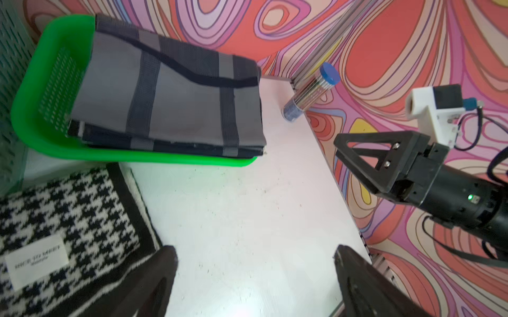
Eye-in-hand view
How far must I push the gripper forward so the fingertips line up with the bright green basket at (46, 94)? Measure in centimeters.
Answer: 21.1 cm
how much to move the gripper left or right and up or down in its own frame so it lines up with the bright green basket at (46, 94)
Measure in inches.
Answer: left 12.1 in, then up 1.8 in
